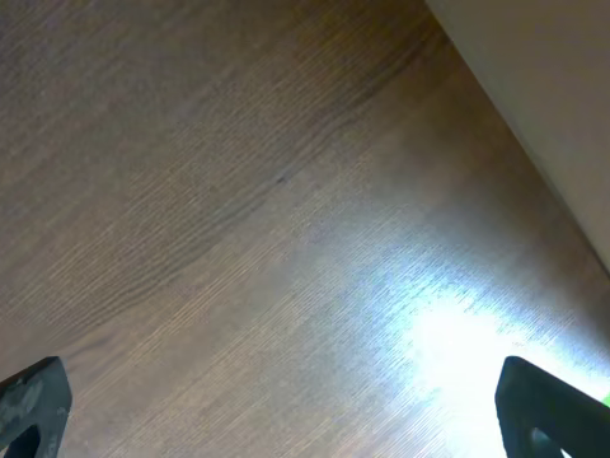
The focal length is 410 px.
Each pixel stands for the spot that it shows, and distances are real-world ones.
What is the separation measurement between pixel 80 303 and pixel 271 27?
263 mm

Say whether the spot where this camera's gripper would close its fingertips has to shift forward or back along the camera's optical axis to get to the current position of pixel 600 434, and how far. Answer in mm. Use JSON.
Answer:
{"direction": "back", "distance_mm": 27}

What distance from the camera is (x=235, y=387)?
0.351 m

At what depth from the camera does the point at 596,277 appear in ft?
1.340

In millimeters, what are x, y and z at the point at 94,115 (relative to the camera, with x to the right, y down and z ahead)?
(-158, -85, 301)

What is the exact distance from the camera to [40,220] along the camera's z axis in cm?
30.2

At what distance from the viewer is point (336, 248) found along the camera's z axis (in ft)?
1.158

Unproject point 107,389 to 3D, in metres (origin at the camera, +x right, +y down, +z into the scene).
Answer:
(-0.162, 0.132, 0.329)

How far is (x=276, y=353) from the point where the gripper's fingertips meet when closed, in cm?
27.0

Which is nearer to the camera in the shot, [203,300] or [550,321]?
[203,300]

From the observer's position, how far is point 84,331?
0.319 m

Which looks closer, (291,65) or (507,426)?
(507,426)

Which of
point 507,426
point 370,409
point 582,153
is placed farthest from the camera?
point 370,409

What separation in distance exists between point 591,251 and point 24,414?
18.13 inches

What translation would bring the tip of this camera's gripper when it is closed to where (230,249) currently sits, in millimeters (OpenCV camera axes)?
(-57, -17, 240)

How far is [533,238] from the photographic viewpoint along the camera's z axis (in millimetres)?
390

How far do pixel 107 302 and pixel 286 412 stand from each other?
180 millimetres

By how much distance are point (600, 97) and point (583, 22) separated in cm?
5.3

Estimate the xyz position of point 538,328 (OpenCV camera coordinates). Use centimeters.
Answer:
(22.4, 9.6, 40.4)

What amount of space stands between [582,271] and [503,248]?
0.295 ft

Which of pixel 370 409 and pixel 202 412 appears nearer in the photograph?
pixel 202 412

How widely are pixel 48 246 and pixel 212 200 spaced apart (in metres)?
0.129

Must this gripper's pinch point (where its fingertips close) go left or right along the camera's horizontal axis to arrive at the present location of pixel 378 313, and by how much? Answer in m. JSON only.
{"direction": "right", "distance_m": 0.069}

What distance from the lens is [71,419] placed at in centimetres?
32.6

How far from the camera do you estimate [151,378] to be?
13.20 inches

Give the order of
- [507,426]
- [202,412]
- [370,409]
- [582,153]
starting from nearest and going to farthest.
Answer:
1. [507,426]
2. [582,153]
3. [202,412]
4. [370,409]

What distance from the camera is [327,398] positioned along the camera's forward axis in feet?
1.214
